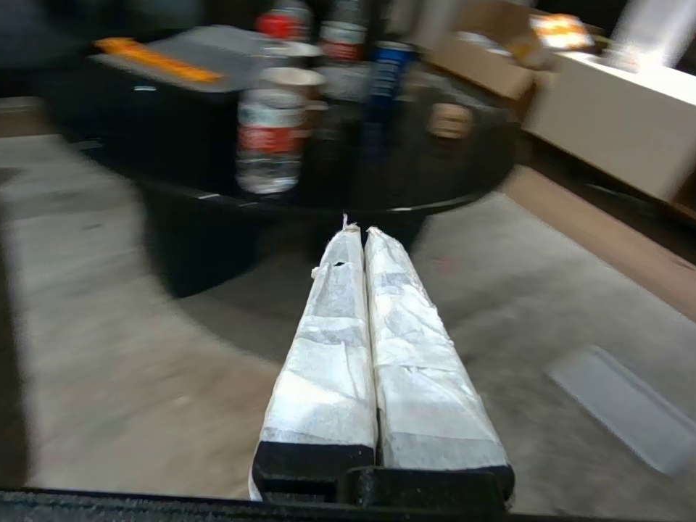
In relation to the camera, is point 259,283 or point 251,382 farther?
point 259,283

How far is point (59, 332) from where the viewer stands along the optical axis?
0.90 meters

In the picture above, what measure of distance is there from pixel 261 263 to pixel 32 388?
544 millimetres

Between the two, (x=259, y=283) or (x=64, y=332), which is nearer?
(x=64, y=332)

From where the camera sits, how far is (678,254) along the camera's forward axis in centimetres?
157.2

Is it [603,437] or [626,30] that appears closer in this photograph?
[603,437]

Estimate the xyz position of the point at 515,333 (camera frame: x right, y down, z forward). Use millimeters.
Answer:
(397, 175, 1146)

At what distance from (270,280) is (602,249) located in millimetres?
1054

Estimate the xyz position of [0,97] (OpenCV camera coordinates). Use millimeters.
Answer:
(-1148, -541, 1474)

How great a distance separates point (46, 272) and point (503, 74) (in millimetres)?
1815

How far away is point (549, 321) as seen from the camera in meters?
1.20

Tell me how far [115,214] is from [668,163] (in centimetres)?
177.5

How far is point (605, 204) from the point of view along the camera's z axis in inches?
69.44

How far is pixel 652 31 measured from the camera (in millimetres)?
1790

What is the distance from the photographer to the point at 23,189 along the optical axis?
1178mm

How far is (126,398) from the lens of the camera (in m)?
0.83

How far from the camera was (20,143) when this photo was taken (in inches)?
50.97
